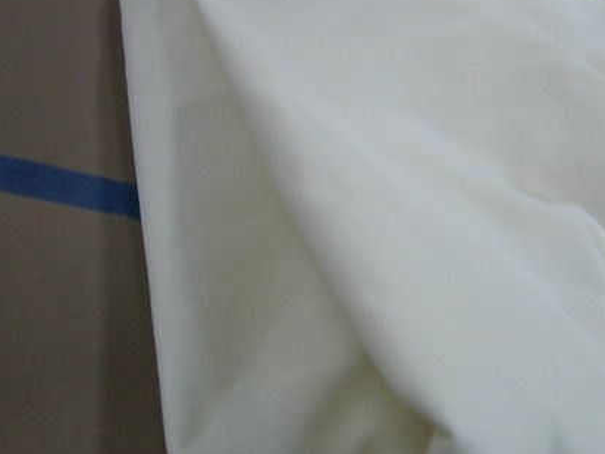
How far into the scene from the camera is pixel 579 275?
0.227m

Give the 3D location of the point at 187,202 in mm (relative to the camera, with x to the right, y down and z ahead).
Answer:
(-33, -7, 195)

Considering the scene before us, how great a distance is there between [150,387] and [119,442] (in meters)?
0.016

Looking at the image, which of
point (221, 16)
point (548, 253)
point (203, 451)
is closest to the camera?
point (203, 451)

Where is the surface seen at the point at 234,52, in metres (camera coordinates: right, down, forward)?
(-0.020, -0.052, 0.202)

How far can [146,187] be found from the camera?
0.193m

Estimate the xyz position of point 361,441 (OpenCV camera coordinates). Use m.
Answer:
(0.016, 0.059, 0.187)

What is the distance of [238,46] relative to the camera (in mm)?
203

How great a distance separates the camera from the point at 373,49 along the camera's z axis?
9.09 inches

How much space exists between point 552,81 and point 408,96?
6.3 cm

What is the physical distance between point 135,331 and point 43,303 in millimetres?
25

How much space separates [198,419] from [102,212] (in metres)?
0.062

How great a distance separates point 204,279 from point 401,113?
0.287 feet

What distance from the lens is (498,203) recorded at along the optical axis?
0.744 feet

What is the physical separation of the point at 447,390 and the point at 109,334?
0.299 ft

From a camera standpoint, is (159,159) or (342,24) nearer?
(159,159)

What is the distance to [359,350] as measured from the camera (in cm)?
19.1

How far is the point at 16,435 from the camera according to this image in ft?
0.549

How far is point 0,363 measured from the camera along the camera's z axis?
169 millimetres

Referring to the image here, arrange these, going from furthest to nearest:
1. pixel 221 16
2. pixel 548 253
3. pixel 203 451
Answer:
pixel 548 253 → pixel 221 16 → pixel 203 451

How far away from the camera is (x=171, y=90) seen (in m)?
0.200

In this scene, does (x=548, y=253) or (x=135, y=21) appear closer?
(x=135, y=21)
